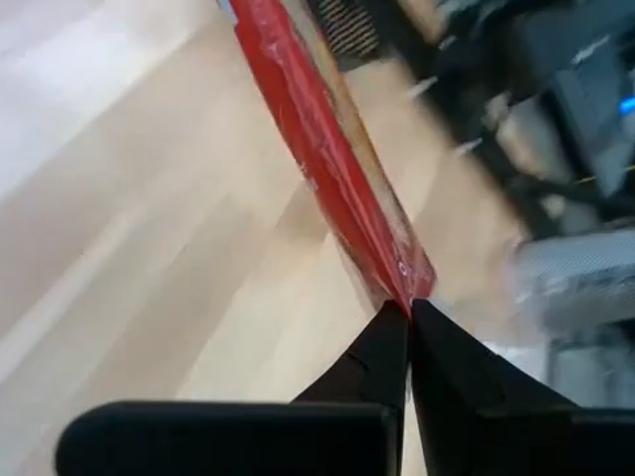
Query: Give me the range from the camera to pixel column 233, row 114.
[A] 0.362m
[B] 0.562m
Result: A
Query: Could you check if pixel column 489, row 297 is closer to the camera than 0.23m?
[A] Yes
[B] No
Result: B
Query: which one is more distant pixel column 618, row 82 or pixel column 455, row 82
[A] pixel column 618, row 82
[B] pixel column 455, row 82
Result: A
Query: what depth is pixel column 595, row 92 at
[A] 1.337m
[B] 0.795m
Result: B
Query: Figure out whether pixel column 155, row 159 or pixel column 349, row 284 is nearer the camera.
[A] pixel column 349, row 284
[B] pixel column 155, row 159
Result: B
